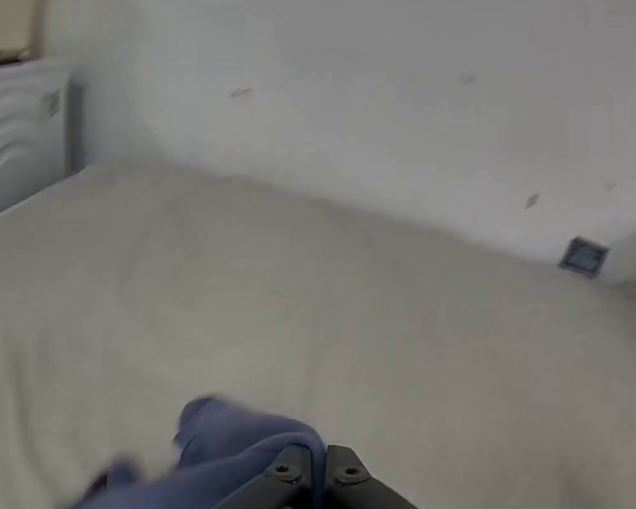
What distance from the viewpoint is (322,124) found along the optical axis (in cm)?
104.9

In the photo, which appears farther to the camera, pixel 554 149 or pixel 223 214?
pixel 554 149

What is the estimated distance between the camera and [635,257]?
1048 millimetres

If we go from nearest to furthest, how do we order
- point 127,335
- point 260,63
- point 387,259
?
point 127,335 → point 387,259 → point 260,63

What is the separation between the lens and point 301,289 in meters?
0.621

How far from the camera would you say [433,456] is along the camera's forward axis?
371 mm

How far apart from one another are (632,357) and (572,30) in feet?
3.126

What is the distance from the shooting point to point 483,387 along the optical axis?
48.8 cm

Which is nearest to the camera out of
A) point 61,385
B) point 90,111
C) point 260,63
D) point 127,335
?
point 61,385

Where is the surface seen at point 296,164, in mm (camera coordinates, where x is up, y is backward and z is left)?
(284, -1112, 69)

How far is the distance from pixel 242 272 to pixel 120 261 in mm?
223

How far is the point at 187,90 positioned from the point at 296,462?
1.200m

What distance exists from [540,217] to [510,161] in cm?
22.7

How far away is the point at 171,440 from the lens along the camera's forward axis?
1.070ft

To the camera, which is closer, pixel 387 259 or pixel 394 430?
pixel 394 430

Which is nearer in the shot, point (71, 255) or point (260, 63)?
point (71, 255)

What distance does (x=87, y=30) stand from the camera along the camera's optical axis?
3.209 ft

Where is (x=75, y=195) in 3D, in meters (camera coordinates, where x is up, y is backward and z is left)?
(0.161, -0.771, 0.605)

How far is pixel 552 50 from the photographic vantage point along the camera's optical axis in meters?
0.834

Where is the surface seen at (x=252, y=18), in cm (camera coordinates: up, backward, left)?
(71.4, -93.5, 19.7)

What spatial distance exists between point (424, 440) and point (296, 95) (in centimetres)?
96.7

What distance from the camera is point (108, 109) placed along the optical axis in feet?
3.613

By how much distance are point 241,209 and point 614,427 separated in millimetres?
920
